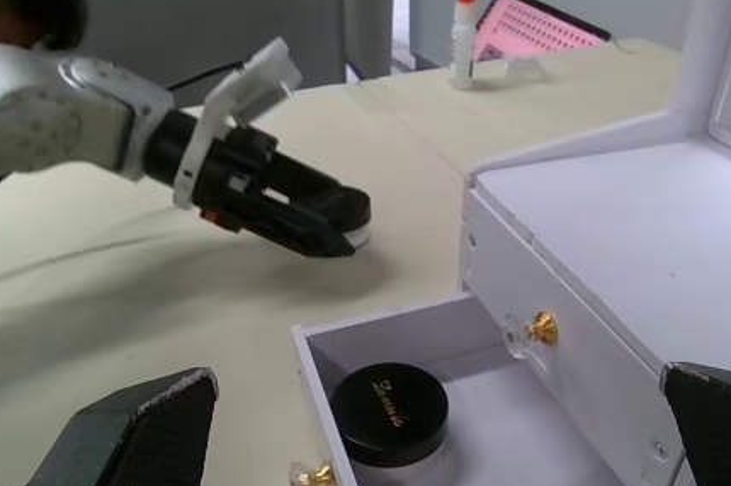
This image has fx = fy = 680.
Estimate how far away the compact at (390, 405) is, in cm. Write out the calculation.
True size ≈ 5.3 cm
Endpoints: (376, 363), (413, 475)
Apparent size = sqrt((413 - 376)^2 + (475 - 363)^2) = 118 px
Depth = focal length * true size / apparent size = 680 * 5.3 / 118 = 30.5 cm
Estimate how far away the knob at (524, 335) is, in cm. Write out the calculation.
True size ≈ 2.0 cm
Endpoints: (505, 339), (558, 330)
Apparent size = sqrt((558 - 505)^2 + (339 - 330)^2) = 54 px
Depth = focal length * true size / apparent size = 680 * 2.0 / 54 = 25.2 cm
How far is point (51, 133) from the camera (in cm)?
37.3
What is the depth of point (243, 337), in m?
0.40
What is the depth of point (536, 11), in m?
1.16
